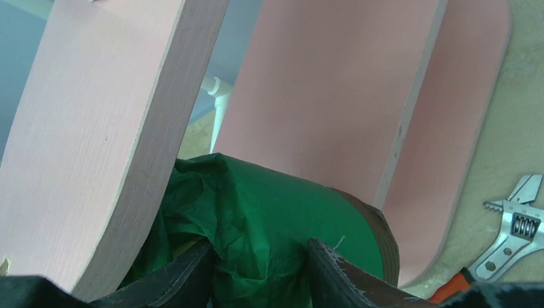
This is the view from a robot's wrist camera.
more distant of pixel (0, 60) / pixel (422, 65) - pixel (0, 60)
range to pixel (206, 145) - 67.8 cm
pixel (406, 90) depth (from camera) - 22.8 cm
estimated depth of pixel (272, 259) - 12.3 cm
